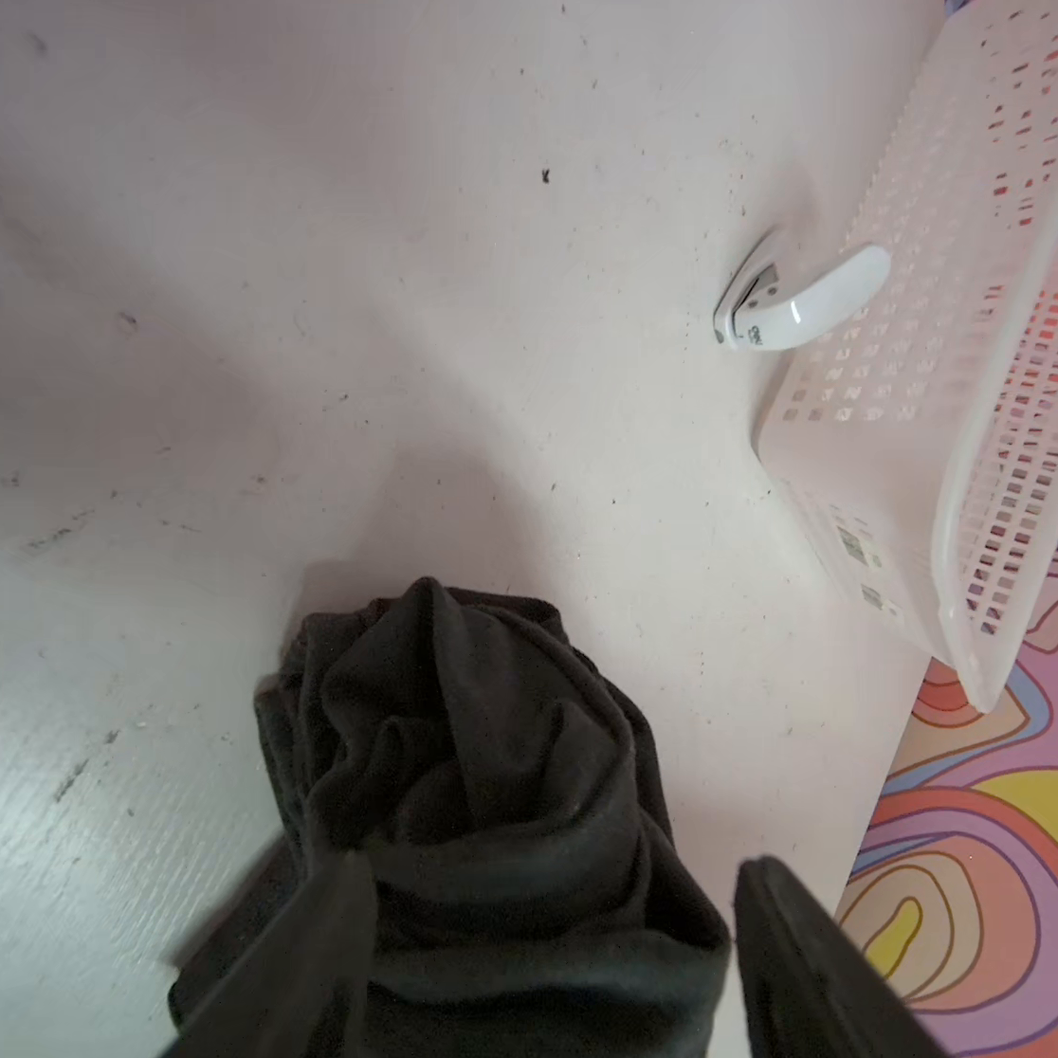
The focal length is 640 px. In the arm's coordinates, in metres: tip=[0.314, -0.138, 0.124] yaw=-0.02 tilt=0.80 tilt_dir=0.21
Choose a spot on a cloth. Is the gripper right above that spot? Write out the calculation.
Cloth: pixel (458, 753)
Spot straight below the gripper: (262, 645)
Error right in the image ≈ 0.014 m
Error up in the image ≈ -0.006 m
Image right, in the arm's axes = (cos(yaw), sin(yaw)) = (cos(-0.02), sin(-0.02)) = (1.000, -0.020)
Image up, in the arm's axes = (-sin(yaw), cos(yaw)) = (0.020, 1.000)
Move = error right * image right + error up * image up = 0.014 * (1.000, -0.020) + (-0.006) * (0.020, 1.000) = (0.014, -0.006) m
Target = tip + move = (0.314, -0.138) + (0.014, -0.006) = (0.328, -0.144) m
Length of the move = sqrt(0.014^2 + (-0.006)^2) = 0.015 m
Lined up (within 0.02 m)? 0.015 < 0.02, so yes
